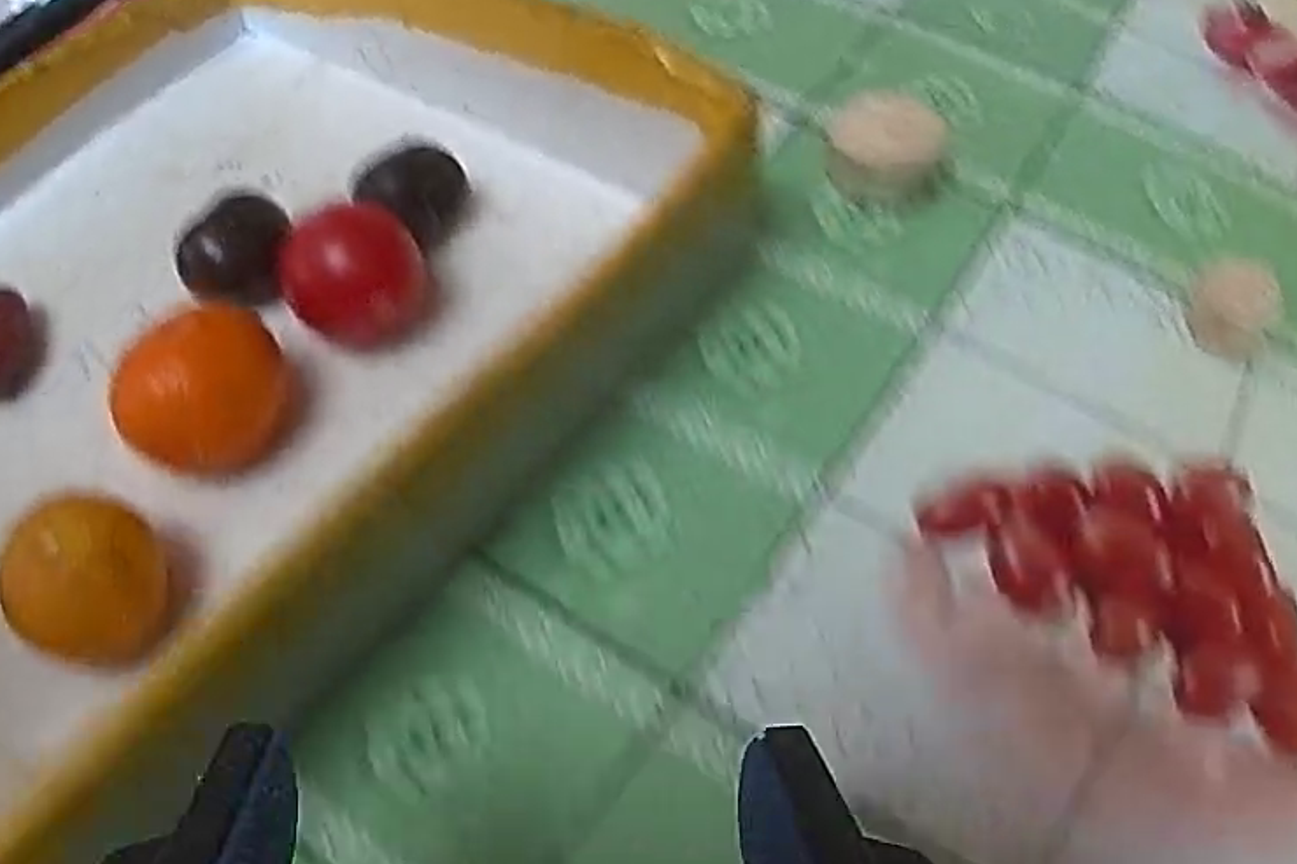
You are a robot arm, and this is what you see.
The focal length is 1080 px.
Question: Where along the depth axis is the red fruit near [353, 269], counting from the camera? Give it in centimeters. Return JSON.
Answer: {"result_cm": 20.9}

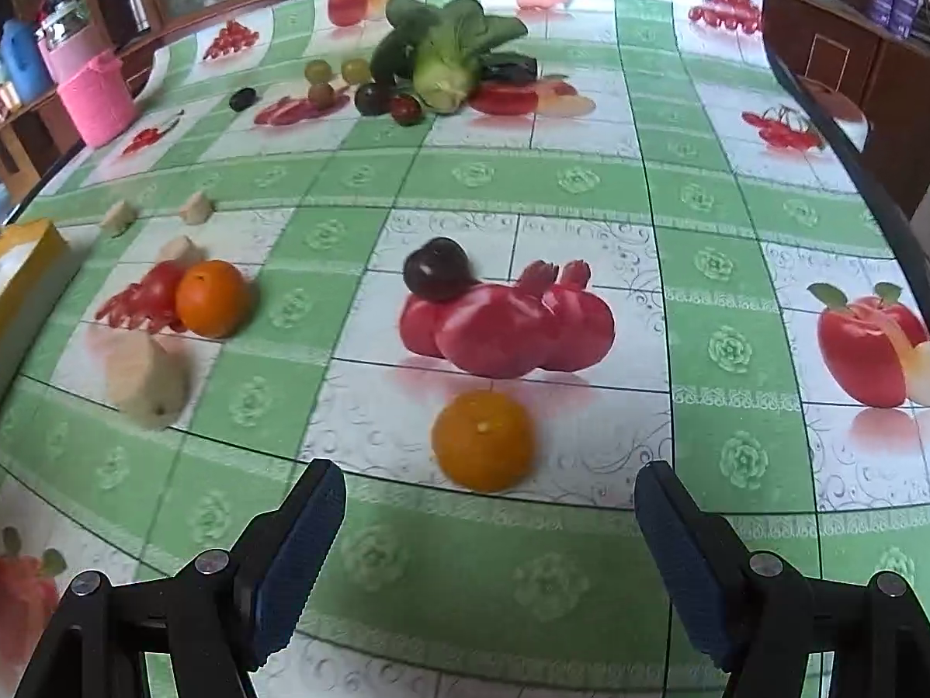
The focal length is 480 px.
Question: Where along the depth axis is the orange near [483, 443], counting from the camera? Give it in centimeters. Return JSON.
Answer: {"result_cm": 14.1}

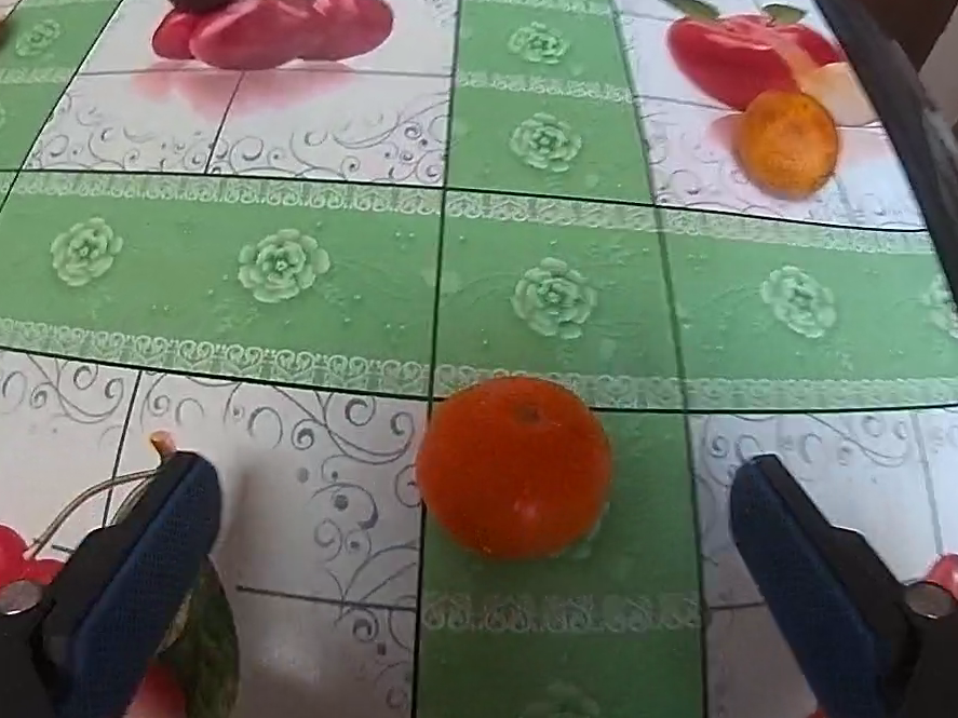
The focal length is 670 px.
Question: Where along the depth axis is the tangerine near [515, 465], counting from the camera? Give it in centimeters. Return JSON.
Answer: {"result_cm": 11.0}

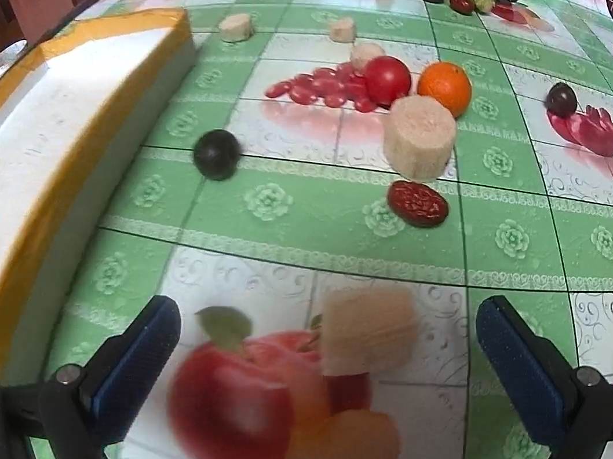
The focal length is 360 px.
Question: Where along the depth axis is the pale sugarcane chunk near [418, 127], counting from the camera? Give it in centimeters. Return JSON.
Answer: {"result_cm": 16.8}

